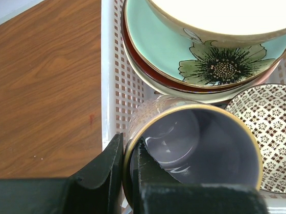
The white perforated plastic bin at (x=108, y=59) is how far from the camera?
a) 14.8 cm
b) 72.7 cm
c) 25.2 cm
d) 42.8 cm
c
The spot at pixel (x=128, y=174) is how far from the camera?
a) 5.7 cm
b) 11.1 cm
b
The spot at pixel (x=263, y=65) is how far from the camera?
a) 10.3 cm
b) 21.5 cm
b
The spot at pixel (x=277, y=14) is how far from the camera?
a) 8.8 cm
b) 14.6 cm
b
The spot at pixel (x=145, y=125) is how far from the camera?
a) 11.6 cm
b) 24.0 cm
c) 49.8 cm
a
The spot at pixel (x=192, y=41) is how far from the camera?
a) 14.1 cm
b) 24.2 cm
b
